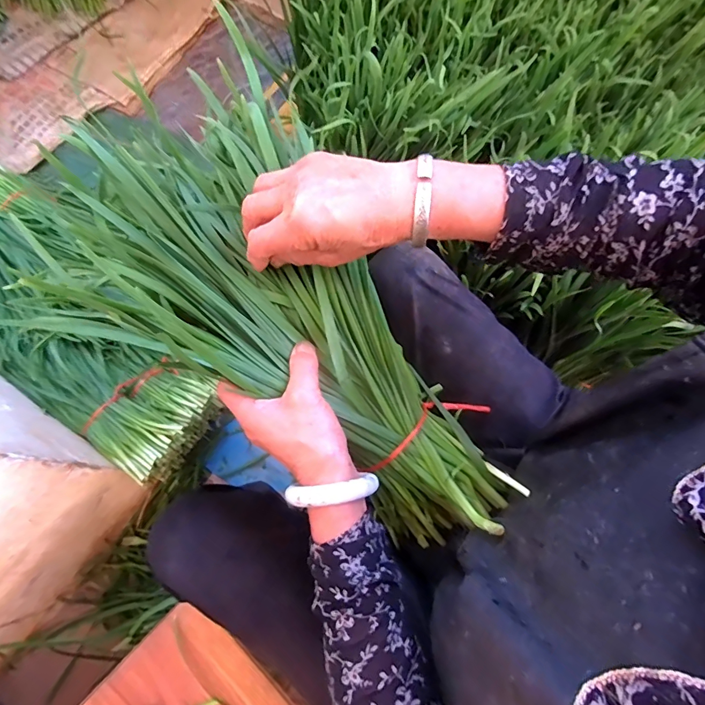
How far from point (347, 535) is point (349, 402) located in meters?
0.106

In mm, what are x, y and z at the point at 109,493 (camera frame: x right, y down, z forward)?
(-412, 238, 675)

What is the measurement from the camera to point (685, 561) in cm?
20.3

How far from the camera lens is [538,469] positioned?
0.355m

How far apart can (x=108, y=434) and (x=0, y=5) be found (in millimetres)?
1621

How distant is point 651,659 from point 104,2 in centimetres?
189.4

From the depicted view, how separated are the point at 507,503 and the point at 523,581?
0.114 meters

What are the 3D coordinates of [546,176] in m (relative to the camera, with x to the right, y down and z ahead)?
(0.128, -0.117, 0.285)

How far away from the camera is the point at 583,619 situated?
0.740 feet

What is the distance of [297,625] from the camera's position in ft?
1.249

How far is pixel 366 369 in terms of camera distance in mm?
358

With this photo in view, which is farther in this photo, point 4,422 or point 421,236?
point 4,422

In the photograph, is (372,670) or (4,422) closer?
(372,670)

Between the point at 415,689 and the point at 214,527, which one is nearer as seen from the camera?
the point at 415,689

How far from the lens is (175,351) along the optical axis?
0.298m

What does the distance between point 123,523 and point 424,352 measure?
27.15 inches

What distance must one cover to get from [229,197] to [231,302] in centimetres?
9.6

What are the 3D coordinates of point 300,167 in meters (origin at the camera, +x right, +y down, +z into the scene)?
(-0.036, -0.126, 0.283)

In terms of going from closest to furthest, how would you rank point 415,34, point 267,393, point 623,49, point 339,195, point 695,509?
point 695,509 → point 339,195 → point 267,393 → point 623,49 → point 415,34

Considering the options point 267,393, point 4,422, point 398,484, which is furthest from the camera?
point 4,422

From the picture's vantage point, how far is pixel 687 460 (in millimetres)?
229

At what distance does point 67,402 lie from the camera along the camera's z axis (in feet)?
2.200

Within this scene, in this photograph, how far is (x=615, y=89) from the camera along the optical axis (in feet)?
1.976
